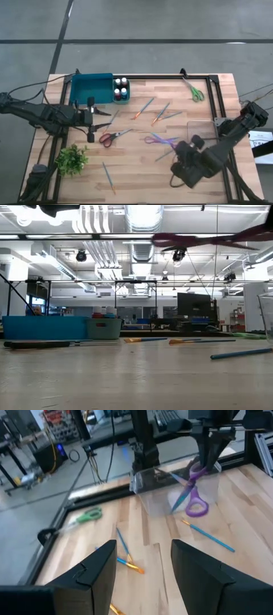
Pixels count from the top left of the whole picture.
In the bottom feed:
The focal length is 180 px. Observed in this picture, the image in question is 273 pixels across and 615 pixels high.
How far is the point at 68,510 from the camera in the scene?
77.3 centimetres

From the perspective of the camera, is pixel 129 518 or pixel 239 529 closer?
pixel 239 529

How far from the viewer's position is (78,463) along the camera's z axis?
176.48 inches

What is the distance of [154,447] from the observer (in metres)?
0.635

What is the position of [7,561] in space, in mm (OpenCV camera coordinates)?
(-1569, 599, 2144)

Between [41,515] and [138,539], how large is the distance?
276.8 centimetres

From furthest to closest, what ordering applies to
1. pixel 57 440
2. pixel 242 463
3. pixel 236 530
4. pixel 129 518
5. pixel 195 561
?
pixel 57 440
pixel 242 463
pixel 129 518
pixel 236 530
pixel 195 561

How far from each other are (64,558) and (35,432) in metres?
5.471

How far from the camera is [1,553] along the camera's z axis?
2334 millimetres

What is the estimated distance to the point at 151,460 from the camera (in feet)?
2.144

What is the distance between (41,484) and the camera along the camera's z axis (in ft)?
13.306

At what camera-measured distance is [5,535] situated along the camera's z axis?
2.681m

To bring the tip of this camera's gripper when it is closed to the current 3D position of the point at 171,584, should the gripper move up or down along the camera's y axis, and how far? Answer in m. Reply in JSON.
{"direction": "down", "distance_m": 0.132}

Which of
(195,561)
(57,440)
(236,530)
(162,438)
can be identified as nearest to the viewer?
(195,561)

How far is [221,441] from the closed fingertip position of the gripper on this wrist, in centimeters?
33.0

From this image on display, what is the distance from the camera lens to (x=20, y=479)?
4310 mm

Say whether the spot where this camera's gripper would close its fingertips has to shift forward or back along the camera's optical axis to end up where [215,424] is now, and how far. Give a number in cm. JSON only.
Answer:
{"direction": "forward", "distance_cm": 23.5}

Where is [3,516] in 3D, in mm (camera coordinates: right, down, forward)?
(-2481, 79, 3279)

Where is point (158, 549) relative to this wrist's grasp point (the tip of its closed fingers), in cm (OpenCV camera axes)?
(5.1, 7.6, 36.6)

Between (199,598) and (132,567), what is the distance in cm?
39.0

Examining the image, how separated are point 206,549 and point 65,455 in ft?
16.912

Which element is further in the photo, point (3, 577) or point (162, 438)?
point (3, 577)

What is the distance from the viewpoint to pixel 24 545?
231.5 centimetres

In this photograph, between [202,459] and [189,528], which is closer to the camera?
[202,459]

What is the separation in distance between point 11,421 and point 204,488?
5.237 m

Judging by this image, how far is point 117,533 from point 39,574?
26.1 centimetres

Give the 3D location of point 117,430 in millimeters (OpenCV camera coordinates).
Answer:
(-111, -485, 1093)
